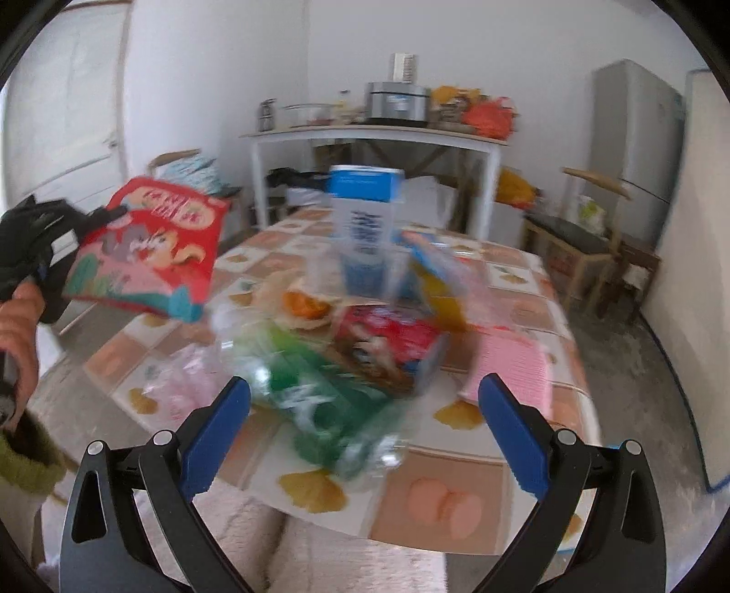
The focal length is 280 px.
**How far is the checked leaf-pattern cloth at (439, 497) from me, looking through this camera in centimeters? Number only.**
16.3

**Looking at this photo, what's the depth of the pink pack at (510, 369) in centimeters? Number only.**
23.2

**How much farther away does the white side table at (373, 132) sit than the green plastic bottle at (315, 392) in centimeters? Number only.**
81.8

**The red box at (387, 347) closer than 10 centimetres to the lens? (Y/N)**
N

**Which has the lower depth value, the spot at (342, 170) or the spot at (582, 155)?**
spot at (342, 170)

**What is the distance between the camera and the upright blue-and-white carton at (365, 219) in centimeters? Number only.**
20.2

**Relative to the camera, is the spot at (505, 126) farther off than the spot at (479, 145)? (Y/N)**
Y

